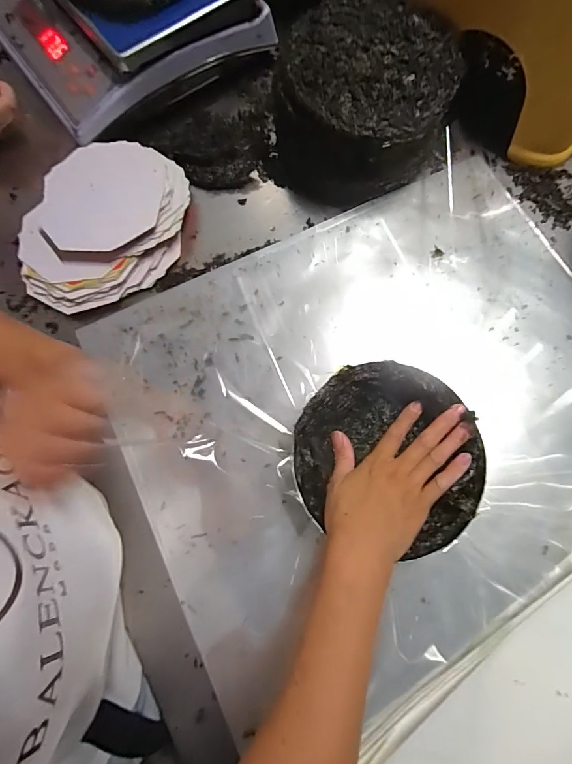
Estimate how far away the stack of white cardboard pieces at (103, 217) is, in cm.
48.2
